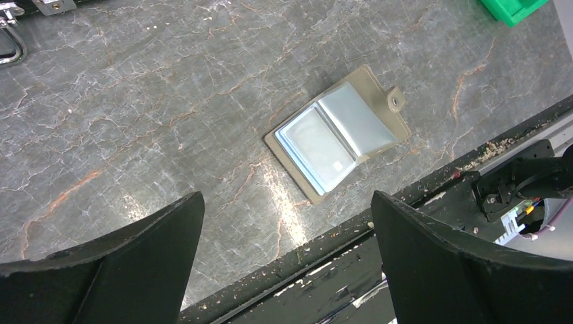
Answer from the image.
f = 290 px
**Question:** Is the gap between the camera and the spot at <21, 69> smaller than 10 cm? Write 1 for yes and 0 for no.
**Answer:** 0

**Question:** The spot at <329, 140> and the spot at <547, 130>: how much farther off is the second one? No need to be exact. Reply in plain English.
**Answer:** Estimated 17 cm.

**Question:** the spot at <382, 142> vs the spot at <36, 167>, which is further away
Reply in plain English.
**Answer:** The more distant is the spot at <382, 142>.

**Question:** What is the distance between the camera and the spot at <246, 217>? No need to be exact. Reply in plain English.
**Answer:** Roughly 33 cm from the viewpoint.

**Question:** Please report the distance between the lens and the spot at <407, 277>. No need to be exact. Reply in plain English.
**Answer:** Estimated at 11 cm.

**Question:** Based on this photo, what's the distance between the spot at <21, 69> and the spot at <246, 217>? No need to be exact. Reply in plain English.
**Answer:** That's roughly 26 cm.

